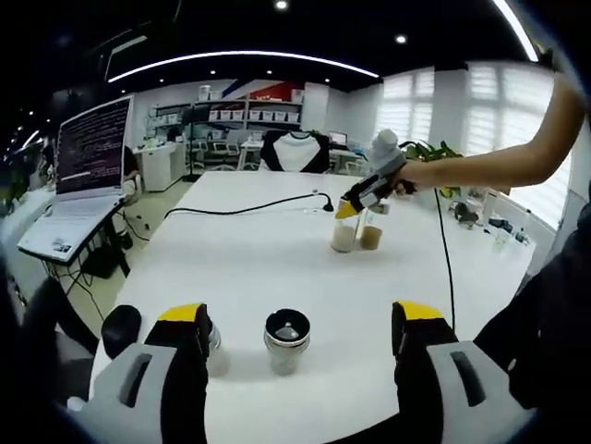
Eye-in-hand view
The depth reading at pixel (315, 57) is 283 centimeters.
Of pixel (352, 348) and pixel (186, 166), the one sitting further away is pixel (186, 166).
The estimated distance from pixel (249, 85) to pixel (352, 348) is 563 centimeters.
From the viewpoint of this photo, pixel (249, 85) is 415 centimeters away.
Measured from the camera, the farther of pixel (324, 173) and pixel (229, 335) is pixel (324, 173).
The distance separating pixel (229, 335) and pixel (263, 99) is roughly 522 centimeters.
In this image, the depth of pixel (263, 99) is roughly 422 centimeters.
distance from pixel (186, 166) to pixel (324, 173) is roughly 367 centimeters
